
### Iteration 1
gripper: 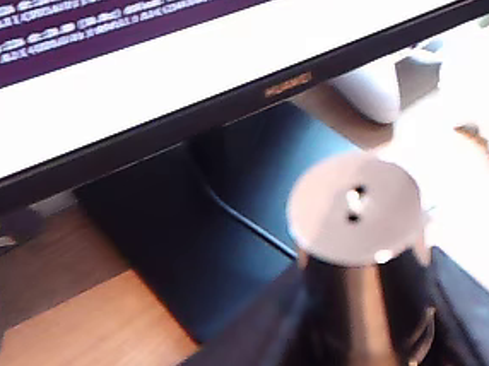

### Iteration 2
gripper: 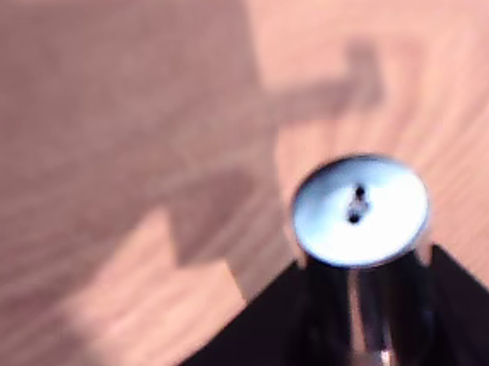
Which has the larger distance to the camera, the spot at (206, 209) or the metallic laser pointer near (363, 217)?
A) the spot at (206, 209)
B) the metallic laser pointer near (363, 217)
A
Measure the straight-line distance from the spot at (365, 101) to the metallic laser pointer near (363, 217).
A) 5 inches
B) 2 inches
A
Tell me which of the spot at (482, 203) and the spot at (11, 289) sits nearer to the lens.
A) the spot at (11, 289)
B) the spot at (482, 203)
A
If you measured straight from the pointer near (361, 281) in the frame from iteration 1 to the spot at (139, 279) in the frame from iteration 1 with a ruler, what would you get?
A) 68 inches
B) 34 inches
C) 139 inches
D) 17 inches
D
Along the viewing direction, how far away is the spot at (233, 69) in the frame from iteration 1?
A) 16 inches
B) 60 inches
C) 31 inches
A
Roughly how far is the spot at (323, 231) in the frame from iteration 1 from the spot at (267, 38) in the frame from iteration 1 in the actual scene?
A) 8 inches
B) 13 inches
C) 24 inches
B
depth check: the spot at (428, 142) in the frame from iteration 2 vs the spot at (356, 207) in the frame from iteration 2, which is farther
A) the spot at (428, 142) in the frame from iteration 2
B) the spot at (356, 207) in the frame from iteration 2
A
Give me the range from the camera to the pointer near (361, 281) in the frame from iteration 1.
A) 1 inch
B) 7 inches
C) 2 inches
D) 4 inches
D
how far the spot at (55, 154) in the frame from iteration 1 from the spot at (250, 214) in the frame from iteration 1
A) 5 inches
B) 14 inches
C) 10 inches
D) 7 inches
D
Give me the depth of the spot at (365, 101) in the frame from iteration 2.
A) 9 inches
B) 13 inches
A
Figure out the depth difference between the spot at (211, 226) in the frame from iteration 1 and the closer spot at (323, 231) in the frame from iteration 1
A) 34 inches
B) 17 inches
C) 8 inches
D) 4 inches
B
